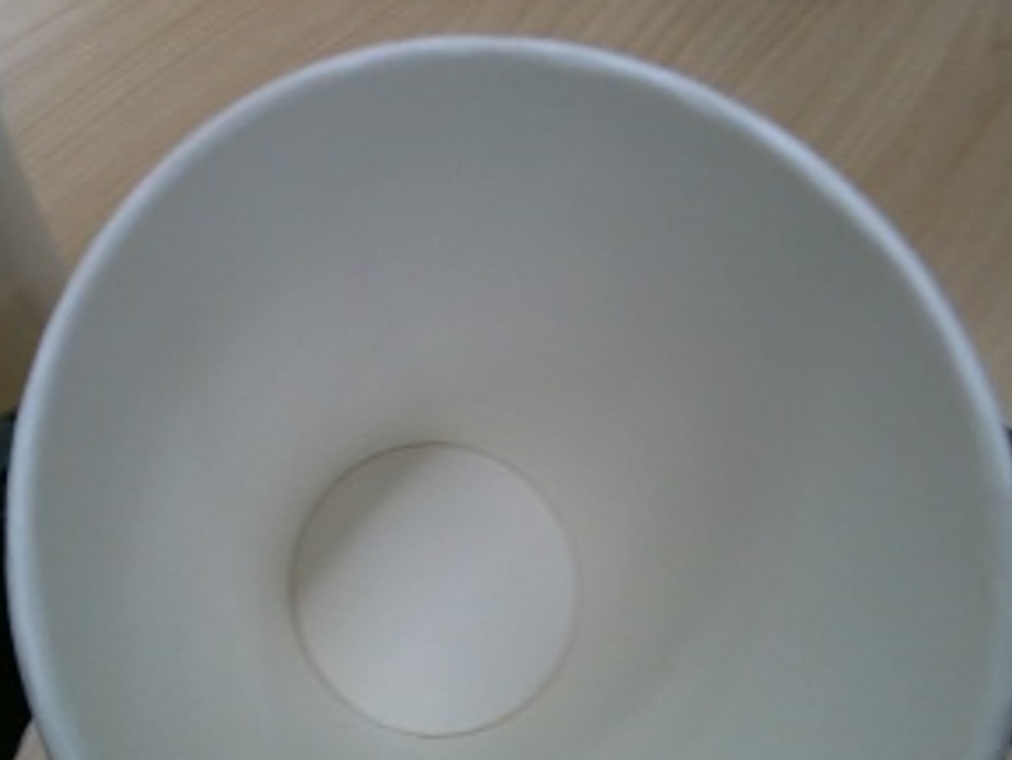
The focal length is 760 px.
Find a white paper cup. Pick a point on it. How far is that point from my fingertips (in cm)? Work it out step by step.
Where the fingertips would meet: pixel (463, 419), depth ≈ 11.2 cm
White paper cup: pixel (516, 502), depth ≈ 16.8 cm
Forward = object depth − fingertip depth = 16.8 − 11.2 = 5.6 cm
Right of the fingertips ≈ 1.7 cm
Down from the fingertips ≈ 1.9 cm
Straight-line distance = √(forward² + right² + down²) = √(5.6² + 1.7² + 1.9²) = 6.2 cm
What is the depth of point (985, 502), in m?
0.065
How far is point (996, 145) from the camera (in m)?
0.225
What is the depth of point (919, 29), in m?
0.236
